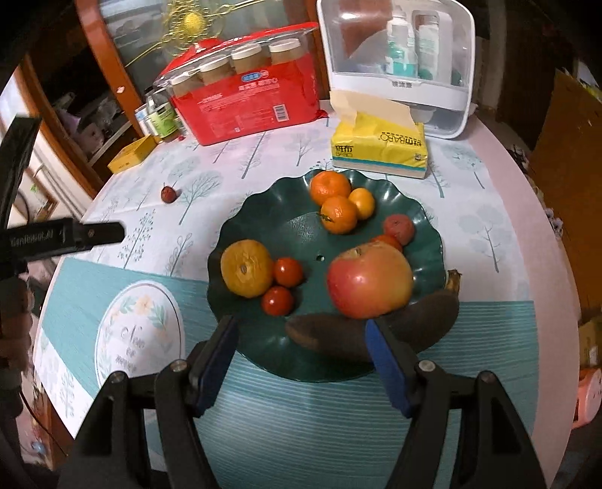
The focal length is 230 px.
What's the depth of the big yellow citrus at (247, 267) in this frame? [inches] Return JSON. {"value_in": 7.8}
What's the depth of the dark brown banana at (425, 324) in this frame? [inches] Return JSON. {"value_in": 5.6}
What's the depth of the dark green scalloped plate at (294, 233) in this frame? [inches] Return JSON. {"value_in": 10.3}
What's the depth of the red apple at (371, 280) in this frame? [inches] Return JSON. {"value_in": 6.1}
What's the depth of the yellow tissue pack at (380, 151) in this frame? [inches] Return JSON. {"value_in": 10.5}
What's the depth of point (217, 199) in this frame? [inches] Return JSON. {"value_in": 13.2}
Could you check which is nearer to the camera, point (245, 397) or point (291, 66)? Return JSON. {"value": "point (245, 397)"}
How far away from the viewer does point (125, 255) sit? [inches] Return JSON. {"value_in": 12.6}
